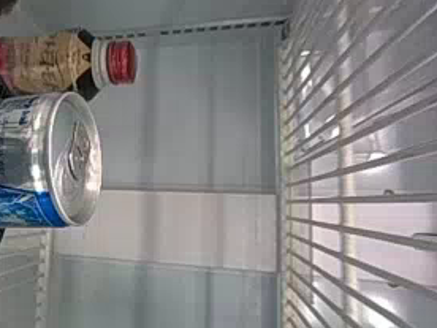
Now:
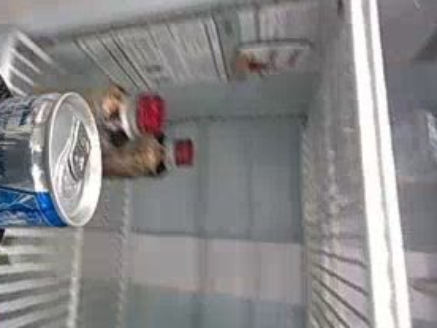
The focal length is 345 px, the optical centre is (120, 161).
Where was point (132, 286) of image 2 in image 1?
[58, 256]
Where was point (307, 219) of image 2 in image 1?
[283, 159]
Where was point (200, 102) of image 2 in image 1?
out of view
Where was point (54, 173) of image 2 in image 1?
moved
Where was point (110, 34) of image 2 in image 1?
out of view
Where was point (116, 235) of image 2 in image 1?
hidden
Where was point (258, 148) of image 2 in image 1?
[223, 71]
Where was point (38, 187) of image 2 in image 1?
moved
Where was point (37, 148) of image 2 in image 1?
moved
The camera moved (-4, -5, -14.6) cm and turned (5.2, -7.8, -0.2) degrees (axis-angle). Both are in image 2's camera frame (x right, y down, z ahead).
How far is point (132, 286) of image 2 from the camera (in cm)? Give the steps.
In image 1: (58, 256)
Lens distortion: small
Without the rotation = (58, 256) rotated by (-5.2, 7.8, 0.2) degrees = (104, 289)
Parallax in x = 104 - 132 = -28 px
Pixels from centre = 104 - 120 = -16 px
Depth = (focal length * move right - pixels from centre * move ahead) / parallax = (345 * (-4) - (-16) * (-14.6)) / (-28) = (-1380 - 233.6) / (-28) = -1613.6 / (-28) = 57.6 cm
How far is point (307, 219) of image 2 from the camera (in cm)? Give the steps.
In image 1: (283, 159)
Lens distortion: small
Without the rotation = (283, 159) rotated by (-5.2, 7.8, 0.2) degrees = (346, 192)
Parallax in x = 346 - 307 = 39 px
Pixels from centre = 346 - 120 = 226 px
Depth = (focal length * move right - pixels from centre * move ahead) / parallax = (345 * (-4) - 226 * (-14.6)) / 39 = (-1380 - (-3299.6)) / 39 = 1919.6 / 39 = 49.2 cm
